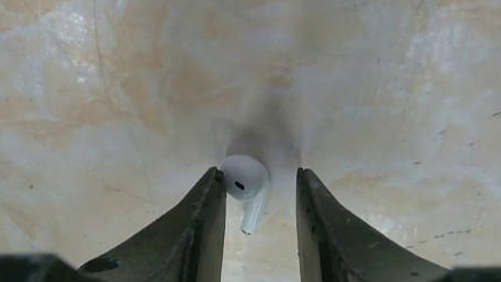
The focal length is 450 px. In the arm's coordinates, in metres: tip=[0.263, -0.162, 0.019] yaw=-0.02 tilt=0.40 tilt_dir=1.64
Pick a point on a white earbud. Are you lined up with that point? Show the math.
White earbud: at (246, 174)
Going straight down, the gripper lands at: (261, 177)
Gap right in the image ≈ -0.005 m
Gap up in the image ≈ 0.001 m
Image right, in the arm's axes = (cos(yaw), sin(yaw)) = (cos(-0.02), sin(-0.02)) = (1.000, -0.020)
Image up, in the arm's axes = (-sin(yaw), cos(yaw)) = (0.020, 1.000)
Move = gap right × image right + gap up × image up = -0.005 × (1.000, -0.020) + 0.001 × (0.020, 1.000) = (-0.005, 0.001) m
New position = tip + move = (0.263, -0.162) + (-0.005, 0.001) = (0.258, -0.161) m
Length of the move = √((-0.005)² + 0.001²) = 0.005 m
Lined up (within 0.02 m)? 0.005 < 0.02, so yes
